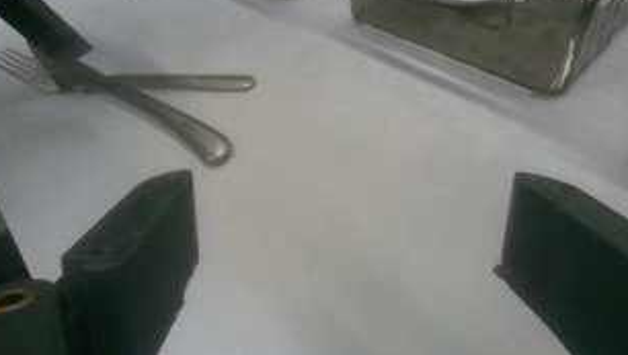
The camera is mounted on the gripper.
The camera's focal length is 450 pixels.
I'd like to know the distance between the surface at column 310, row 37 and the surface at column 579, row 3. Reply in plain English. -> roughly 7 inches
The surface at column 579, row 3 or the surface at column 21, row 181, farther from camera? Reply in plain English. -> It would be the surface at column 21, row 181.
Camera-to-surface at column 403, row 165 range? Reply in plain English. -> It's roughly 9 inches from the lens.
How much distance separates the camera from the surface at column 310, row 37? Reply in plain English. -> Its depth is about 12 inches.
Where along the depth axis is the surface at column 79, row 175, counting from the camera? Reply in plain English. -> Its depth is about 10 inches.
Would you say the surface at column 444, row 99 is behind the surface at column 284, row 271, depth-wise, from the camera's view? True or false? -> True.
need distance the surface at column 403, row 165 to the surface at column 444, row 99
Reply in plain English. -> ~2 inches
